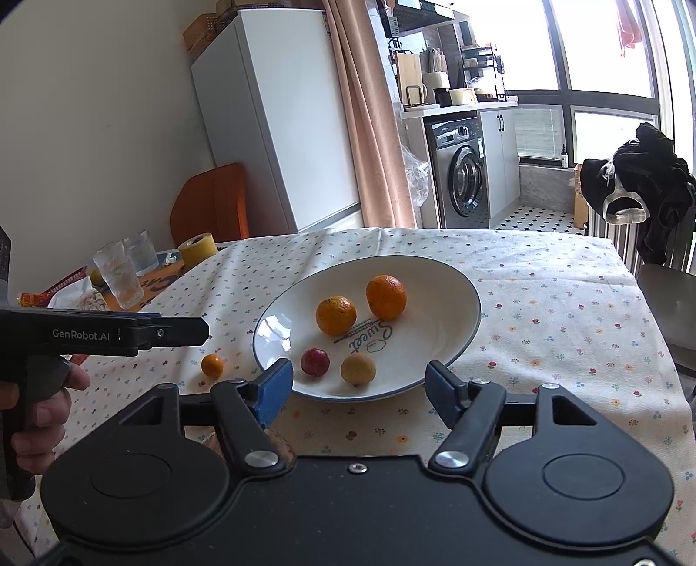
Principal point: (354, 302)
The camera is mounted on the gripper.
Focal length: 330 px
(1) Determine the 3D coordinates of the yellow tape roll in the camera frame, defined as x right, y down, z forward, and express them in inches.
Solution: (-12.7, -3.1, 23.8)
